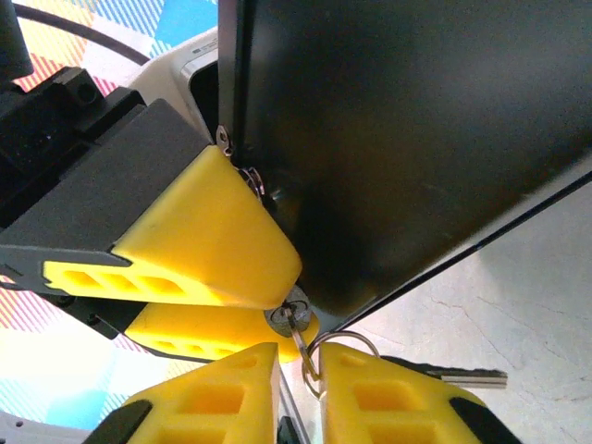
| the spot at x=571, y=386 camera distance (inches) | 7.6 |
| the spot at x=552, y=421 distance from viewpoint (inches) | 7.7 |
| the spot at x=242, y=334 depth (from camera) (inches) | 4.4 |
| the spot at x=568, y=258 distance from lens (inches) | 8.4 |
